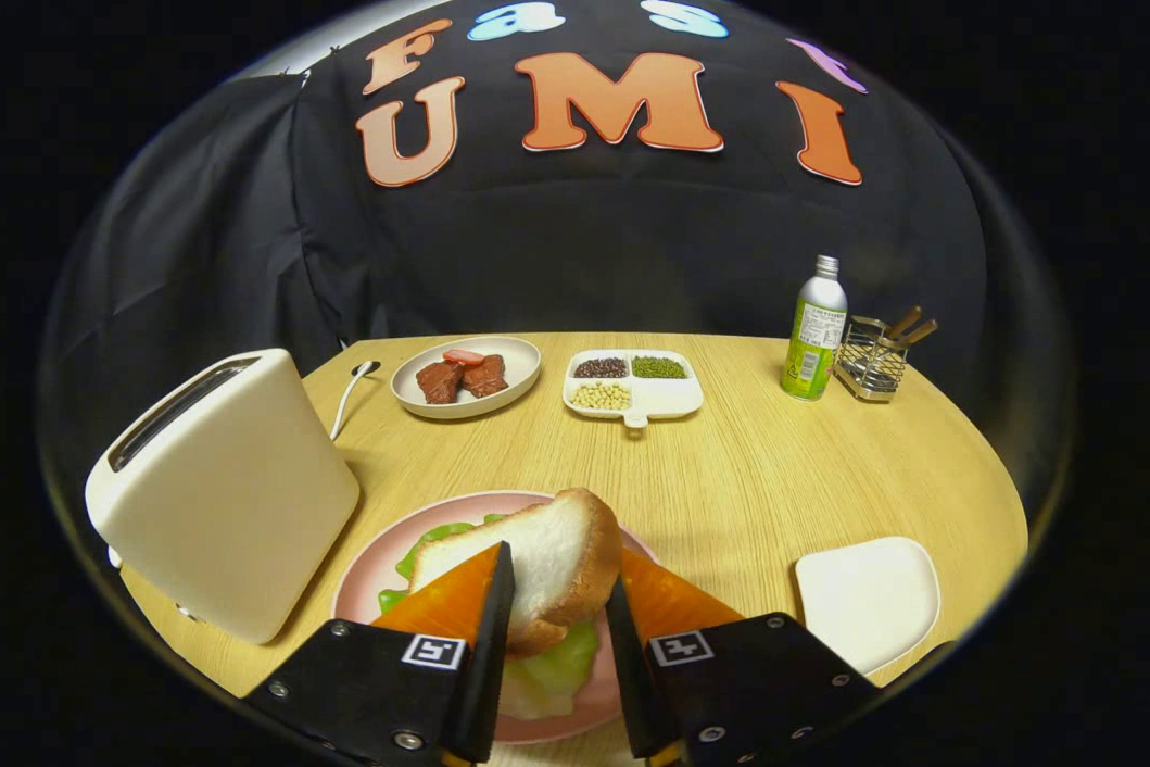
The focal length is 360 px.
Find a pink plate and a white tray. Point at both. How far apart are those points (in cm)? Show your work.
Pink plate: pixel (368, 577), depth ≈ 18.6 cm
White tray: pixel (668, 398), depth ≈ 41.0 cm
Difference in the image plane ≈ 29.5 cm
Depth difference = 41.0 - 18.6 = 22.4 cm
Distance = √(difference in the image plane² + depth difference²) = √(29.5² + 22.4²) = 37.0 cm
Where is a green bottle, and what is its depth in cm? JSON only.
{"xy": [822, 305], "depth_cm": 31.5}
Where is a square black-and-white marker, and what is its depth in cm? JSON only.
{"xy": [437, 653], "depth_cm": 5.9}
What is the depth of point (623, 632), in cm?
7.9
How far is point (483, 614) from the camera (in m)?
0.088
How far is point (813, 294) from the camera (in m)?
0.321
